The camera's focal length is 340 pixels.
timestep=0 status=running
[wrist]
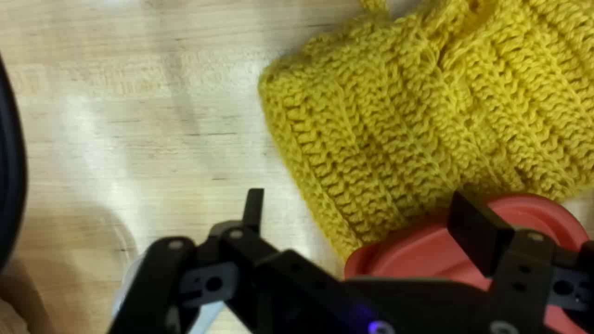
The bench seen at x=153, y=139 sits 224 mm from the camera.
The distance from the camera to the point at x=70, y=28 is 212 mm.
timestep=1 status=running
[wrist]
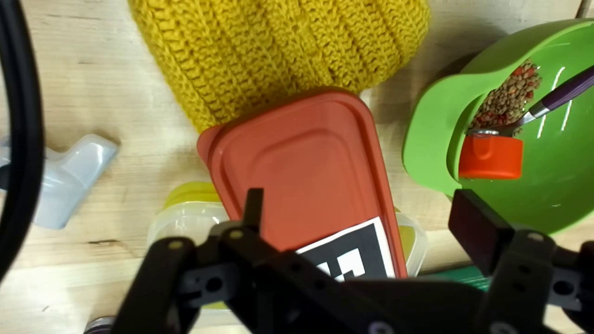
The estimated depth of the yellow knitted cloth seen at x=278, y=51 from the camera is 239 mm.
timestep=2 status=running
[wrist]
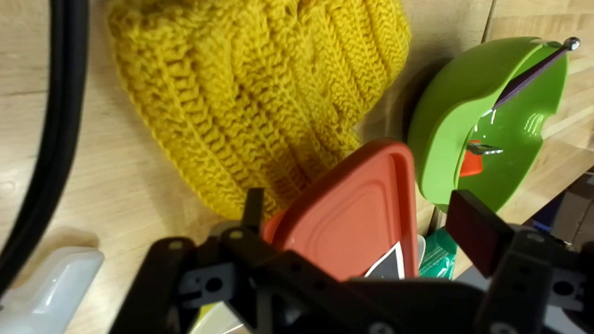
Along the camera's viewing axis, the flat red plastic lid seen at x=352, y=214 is 217 mm out.
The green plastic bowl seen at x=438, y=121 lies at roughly 245 mm from the camera.
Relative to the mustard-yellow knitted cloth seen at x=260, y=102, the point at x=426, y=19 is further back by 123 mm.
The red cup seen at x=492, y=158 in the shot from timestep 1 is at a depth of 285 mm.
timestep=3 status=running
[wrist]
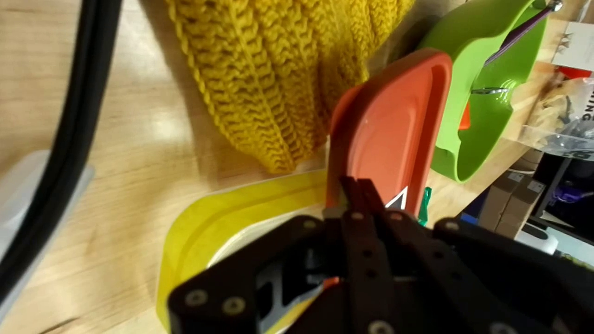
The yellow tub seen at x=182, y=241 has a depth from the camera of 184 mm.
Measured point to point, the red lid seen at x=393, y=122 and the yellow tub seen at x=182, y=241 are 137 mm apart.
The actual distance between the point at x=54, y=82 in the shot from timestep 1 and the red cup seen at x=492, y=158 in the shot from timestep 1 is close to 343 mm.
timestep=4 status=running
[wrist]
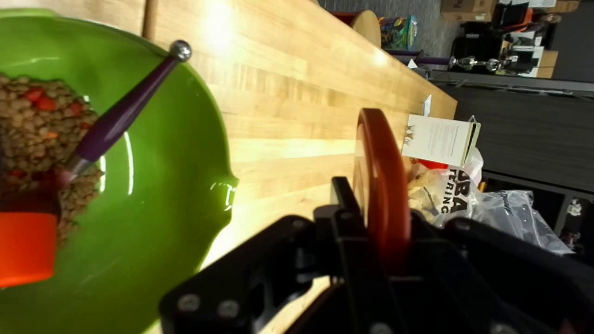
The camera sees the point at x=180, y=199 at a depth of 262 mm.
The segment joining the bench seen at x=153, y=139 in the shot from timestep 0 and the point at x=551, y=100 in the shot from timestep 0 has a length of 237 mm.
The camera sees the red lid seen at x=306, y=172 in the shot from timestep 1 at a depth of 239 mm.
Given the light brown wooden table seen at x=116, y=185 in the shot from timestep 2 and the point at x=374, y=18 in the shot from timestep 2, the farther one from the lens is the point at x=374, y=18 in the shot from timestep 2.
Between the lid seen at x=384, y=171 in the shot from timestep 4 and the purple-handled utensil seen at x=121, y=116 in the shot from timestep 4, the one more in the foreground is the lid.
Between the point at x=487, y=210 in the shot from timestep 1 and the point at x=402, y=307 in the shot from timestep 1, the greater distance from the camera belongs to the point at x=487, y=210 in the shot from timestep 1.
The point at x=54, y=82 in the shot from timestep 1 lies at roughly 244 mm from the camera.
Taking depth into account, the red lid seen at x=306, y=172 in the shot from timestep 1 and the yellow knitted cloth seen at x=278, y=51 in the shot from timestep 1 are 87 mm apart.
